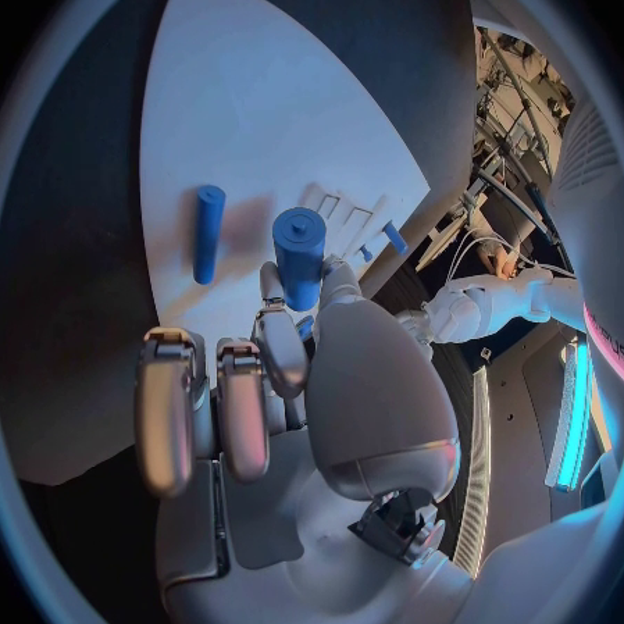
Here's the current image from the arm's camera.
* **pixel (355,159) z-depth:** 0.130 m
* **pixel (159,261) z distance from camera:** 0.088 m
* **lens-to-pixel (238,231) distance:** 0.116 m
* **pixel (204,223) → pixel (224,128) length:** 0.038 m
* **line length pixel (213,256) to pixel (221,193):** 0.030 m
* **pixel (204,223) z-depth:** 0.080 m
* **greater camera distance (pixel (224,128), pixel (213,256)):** pixel (213,256)
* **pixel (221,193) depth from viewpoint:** 0.080 m
